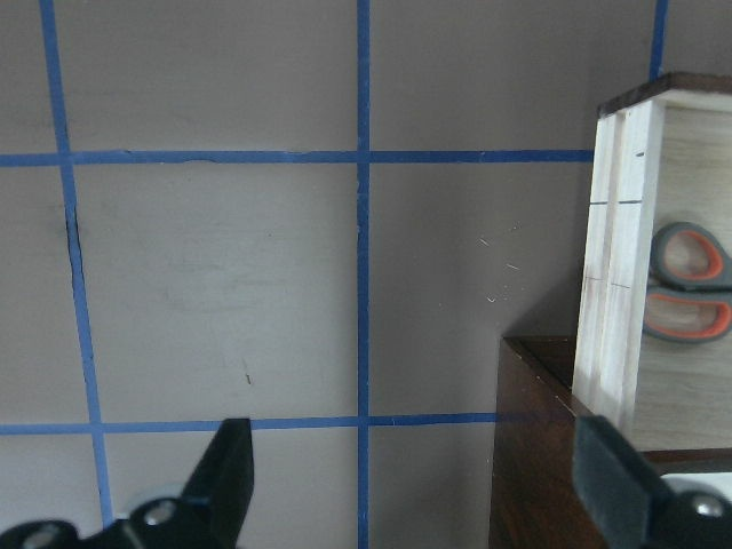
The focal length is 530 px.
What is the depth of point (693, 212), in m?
0.364
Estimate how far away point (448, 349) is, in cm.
47.8
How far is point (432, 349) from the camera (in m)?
0.477
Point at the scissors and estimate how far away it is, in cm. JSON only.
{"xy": [690, 308], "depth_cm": 37.5}
